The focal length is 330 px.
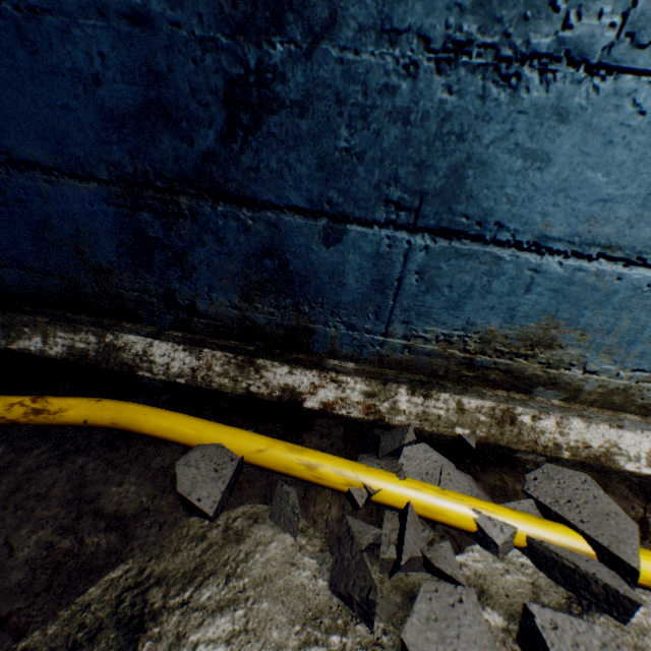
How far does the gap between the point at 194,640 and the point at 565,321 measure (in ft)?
3.40

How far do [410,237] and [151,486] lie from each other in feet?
2.95

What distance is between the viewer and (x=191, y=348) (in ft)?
3.52

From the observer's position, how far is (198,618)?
0.57m

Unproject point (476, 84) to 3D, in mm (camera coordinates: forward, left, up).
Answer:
(604, -280, 446)

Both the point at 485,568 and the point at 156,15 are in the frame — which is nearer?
the point at 156,15

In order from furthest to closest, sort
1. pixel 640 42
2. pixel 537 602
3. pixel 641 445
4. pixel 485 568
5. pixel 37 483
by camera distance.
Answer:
pixel 641 445 → pixel 37 483 → pixel 485 568 → pixel 537 602 → pixel 640 42

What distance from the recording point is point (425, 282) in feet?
2.75

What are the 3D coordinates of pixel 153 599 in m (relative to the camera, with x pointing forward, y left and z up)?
(0.61, 0.32, -0.51)

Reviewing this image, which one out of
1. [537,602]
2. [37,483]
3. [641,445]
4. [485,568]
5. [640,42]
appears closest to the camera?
[640,42]

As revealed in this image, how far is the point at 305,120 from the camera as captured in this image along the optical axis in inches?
26.8

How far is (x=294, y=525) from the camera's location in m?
0.74

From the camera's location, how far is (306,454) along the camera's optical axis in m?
0.87

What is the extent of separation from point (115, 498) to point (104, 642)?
0.99 feet

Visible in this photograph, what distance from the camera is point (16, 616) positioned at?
61cm

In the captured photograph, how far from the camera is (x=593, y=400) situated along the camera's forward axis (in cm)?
96

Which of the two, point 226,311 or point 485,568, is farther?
point 226,311

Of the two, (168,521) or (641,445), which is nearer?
(168,521)

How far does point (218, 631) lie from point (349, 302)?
0.73m

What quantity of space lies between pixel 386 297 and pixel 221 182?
0.50 meters

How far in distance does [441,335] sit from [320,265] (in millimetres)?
392

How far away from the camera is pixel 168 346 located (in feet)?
3.54

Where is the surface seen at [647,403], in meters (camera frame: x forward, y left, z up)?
(0.94, -0.93, -0.22)
